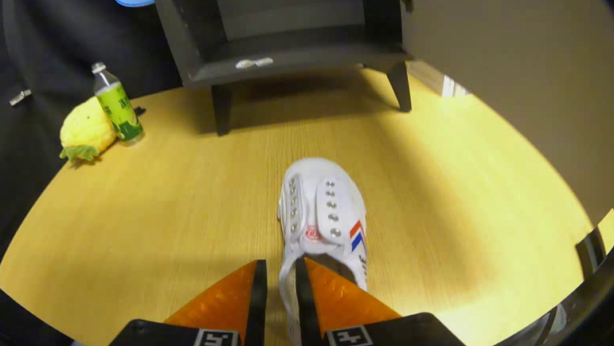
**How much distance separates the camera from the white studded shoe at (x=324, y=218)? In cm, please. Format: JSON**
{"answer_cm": 19.9}

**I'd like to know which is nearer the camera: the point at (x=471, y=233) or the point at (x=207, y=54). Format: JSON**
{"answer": "point at (x=471, y=233)"}

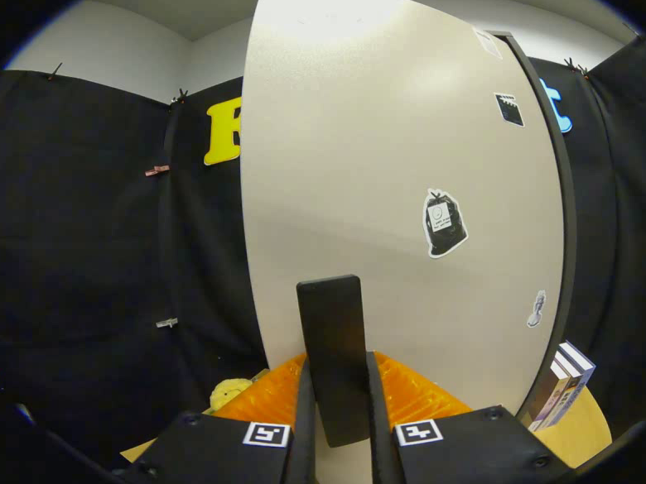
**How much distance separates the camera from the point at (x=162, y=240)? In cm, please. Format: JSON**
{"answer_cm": 87.5}

